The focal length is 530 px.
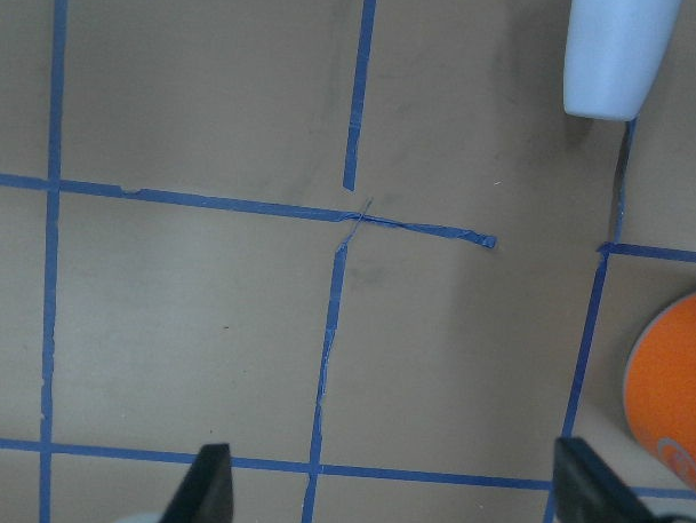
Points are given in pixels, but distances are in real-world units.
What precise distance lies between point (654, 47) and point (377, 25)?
0.676 ft

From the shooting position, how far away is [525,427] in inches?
19.71

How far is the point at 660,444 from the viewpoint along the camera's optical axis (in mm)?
440

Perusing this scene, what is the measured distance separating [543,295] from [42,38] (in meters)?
0.469

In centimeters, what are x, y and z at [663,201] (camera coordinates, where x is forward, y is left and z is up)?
(47.0, -28.0, 5.3)

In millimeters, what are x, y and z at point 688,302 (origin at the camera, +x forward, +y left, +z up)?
(460, -296, -36)

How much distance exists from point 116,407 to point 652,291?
49.6cm

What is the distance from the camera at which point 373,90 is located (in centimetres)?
43.8

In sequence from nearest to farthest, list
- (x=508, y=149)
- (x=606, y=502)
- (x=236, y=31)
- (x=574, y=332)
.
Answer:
1. (x=606, y=502)
2. (x=236, y=31)
3. (x=508, y=149)
4. (x=574, y=332)

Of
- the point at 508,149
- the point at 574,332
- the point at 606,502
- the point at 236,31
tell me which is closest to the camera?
the point at 606,502

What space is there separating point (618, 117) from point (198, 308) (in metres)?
0.373

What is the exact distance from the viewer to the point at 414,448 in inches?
19.60

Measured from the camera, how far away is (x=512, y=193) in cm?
46.0

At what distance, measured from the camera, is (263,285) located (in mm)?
462

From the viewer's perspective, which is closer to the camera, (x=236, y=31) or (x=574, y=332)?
(x=236, y=31)

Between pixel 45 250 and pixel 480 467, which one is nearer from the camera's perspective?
pixel 45 250

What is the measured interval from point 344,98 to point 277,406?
0.277 metres

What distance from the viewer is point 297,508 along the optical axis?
502 millimetres

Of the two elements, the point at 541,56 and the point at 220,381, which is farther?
the point at 220,381

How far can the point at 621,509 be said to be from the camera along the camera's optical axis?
0.362 ft

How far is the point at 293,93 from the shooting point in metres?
0.435

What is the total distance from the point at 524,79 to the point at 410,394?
0.958 ft

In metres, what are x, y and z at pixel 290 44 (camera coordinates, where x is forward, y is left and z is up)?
(0.428, 0.046, 0.175)
